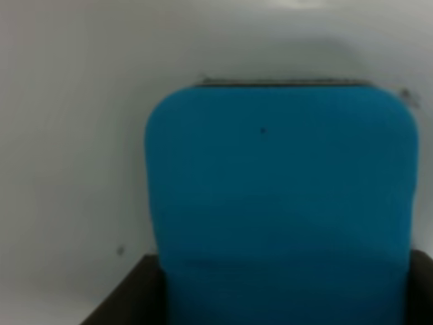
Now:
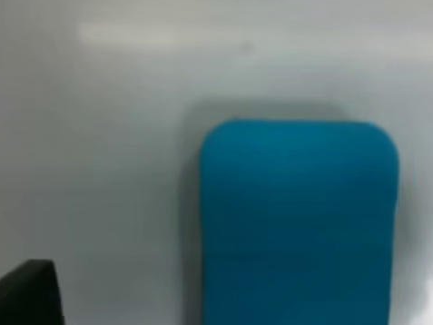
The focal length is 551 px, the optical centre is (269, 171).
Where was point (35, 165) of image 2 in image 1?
out of view
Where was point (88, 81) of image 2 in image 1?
out of view
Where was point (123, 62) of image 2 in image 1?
out of view
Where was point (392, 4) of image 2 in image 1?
out of view
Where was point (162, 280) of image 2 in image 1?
out of view
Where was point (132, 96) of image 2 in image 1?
out of view
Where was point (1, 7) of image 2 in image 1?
out of view
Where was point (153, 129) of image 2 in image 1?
out of view
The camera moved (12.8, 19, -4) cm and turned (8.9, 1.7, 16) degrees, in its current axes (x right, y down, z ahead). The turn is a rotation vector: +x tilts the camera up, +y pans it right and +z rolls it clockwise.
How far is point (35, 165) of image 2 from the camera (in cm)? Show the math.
Same point in image 1: out of view, so can't triangulate
Depth ≈ 15.2 cm
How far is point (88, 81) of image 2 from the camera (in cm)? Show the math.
Same point in image 1: out of view, so can't triangulate
Depth ≈ 15.0 cm
